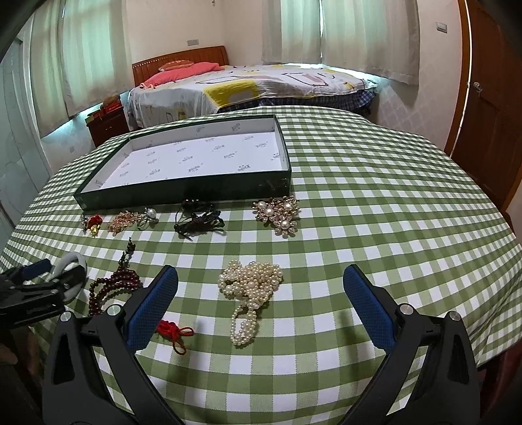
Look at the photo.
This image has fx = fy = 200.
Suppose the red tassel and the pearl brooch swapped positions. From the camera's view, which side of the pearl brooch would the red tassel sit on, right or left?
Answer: right
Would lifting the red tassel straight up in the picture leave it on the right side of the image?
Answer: no
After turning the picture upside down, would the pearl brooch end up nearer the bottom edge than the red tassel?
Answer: yes
